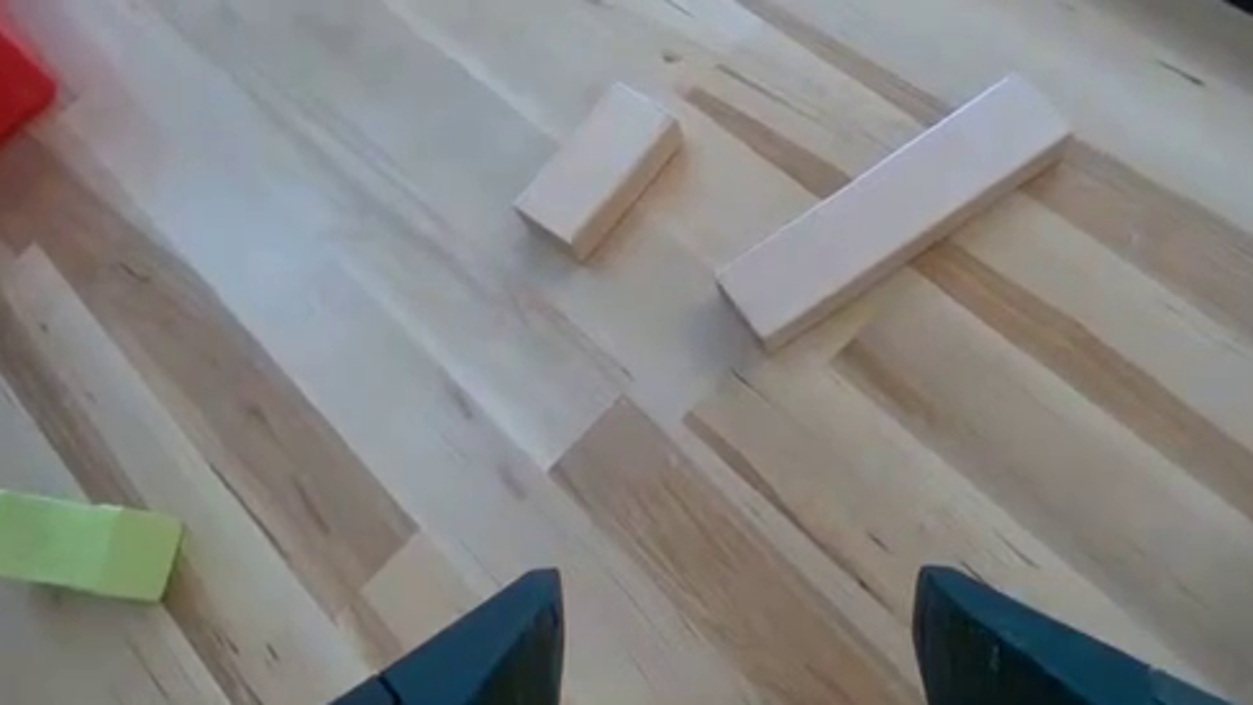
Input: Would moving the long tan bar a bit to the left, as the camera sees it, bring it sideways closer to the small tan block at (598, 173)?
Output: yes
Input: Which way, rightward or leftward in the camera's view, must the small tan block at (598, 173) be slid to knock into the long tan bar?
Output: rightward
